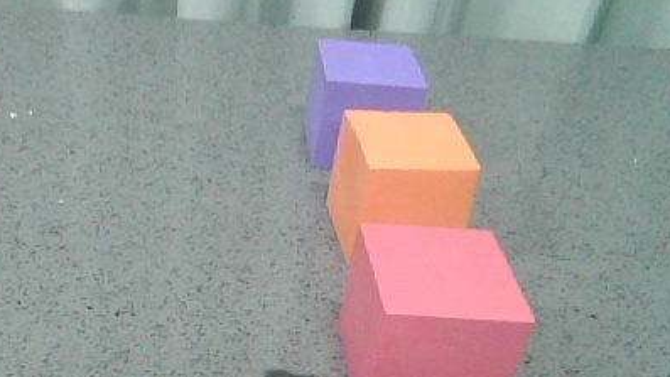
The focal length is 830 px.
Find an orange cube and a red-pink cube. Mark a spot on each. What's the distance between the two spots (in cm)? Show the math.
Orange cube: pixel (409, 169), depth: about 40.8 cm
Red-pink cube: pixel (434, 315), depth: about 32.2 cm
Gap in the image plane: about 6.5 cm
Depth gap = 40.8 - 32.2 = 8.6 cm
Total distance = sqrt(gap in the image plane^2 + depth gap^2) = sqrt(6.5^2 + 8.6^2) = 10.8 cm
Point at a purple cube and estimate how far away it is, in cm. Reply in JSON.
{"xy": [356, 73], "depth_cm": 49.3}
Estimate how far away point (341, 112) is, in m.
0.496
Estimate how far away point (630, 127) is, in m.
0.594
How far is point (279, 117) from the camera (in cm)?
56.7
